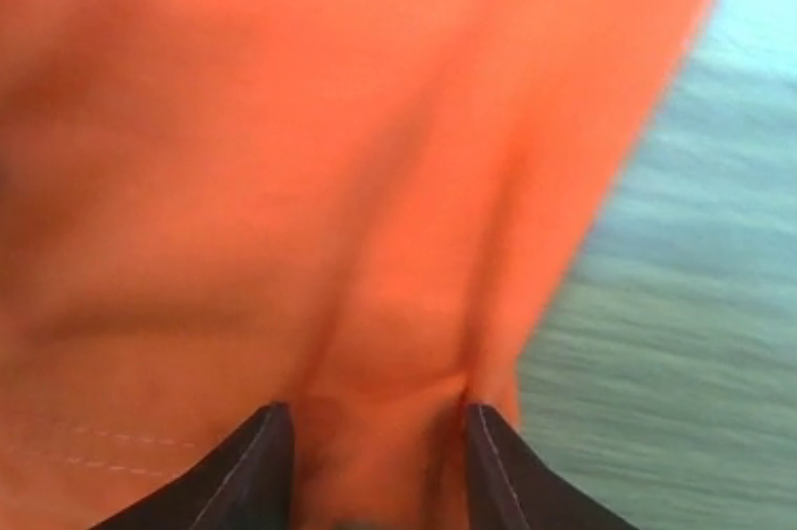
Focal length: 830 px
How far off is the orange cloth at (303, 83) from the hand's fingertips, in cm?
6.1

